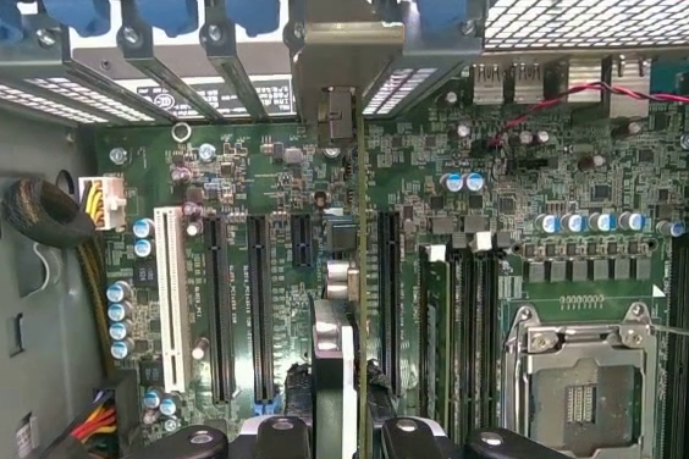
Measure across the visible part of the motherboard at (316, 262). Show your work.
Physical size: about 27.5 cm
Endpoints: (105, 241), (668, 297)
Apparent size = sqrt((668 - 105)^2 + (297 - 241)^2) = 566 px
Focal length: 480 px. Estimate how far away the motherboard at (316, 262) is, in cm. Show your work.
Distance from the camera = focal length * physical size / apparent size = 480 * 27.5 / 566 = 23.3 cm
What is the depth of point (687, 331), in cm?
21.4
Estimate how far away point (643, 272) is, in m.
0.226
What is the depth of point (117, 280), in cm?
22.9
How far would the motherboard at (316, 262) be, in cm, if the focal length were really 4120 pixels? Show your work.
Distance from the camera = focal length * physical size / apparent size = 4120 * 27.5 / 566 = 200.2 cm
